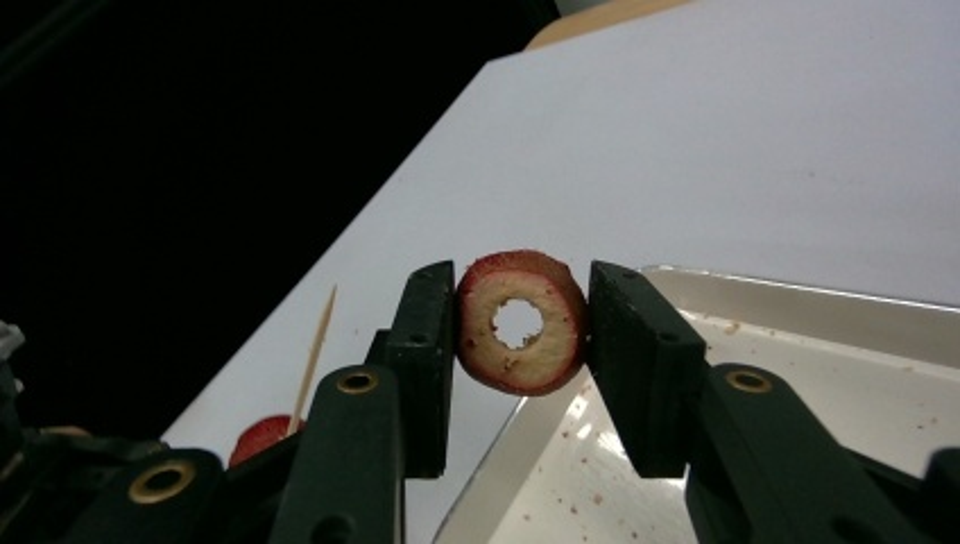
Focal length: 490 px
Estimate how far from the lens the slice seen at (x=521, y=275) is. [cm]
8.2 cm
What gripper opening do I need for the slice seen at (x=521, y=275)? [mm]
21 mm
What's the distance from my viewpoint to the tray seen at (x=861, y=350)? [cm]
14.3 cm
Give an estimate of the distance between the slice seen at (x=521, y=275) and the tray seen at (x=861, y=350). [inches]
4.9 in
